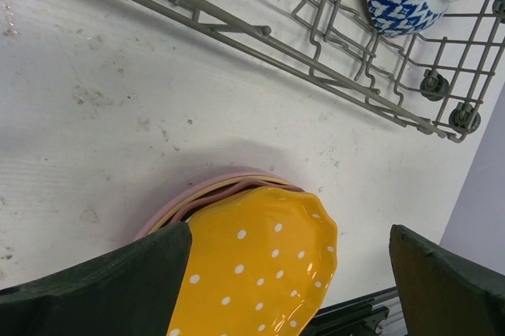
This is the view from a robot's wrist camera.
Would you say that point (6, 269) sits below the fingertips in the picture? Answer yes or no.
Yes.
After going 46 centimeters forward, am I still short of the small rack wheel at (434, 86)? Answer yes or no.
no
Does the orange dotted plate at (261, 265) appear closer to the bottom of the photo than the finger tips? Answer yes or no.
Yes.
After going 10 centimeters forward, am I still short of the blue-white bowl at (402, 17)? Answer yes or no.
yes
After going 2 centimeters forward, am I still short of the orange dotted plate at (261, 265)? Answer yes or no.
yes
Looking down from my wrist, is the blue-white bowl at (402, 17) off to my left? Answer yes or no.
no
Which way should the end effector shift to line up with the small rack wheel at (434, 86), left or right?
Going by the photo, right.
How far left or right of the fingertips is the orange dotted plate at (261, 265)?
About 1.1 inches left.
